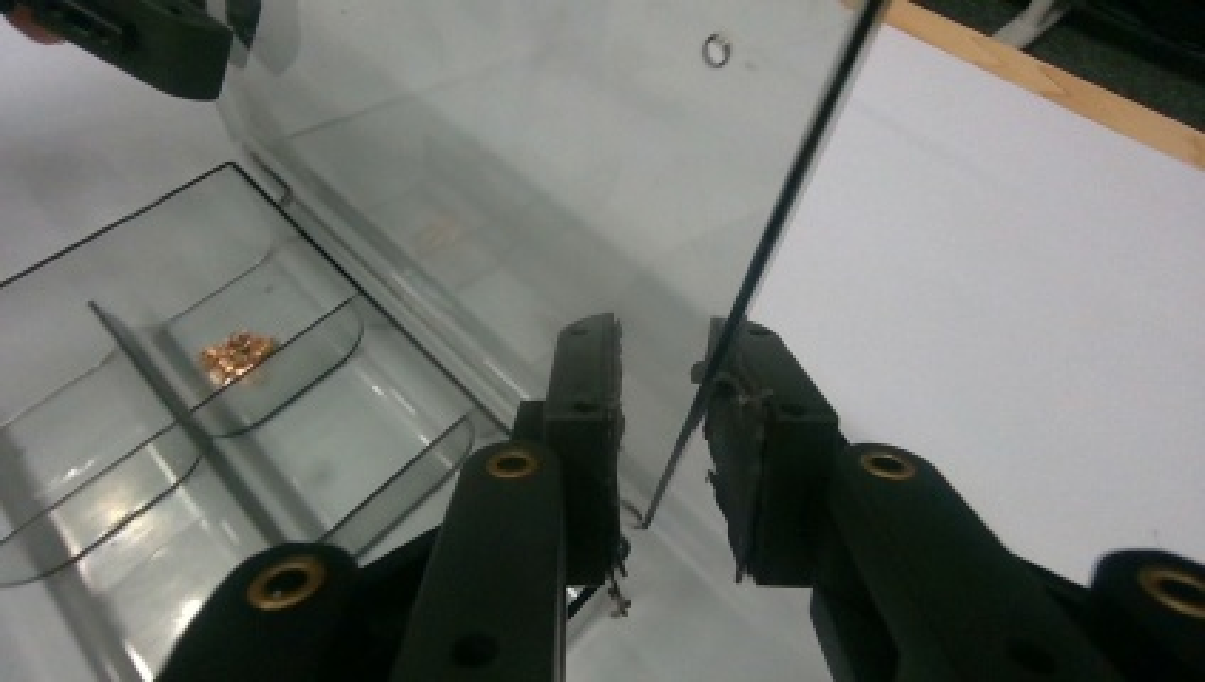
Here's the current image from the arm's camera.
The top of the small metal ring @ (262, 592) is 11.5 centimeters above the work surface.
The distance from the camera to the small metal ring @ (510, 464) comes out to 9.1 centimeters.
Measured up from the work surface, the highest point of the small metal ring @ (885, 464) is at 10.6 centimeters.
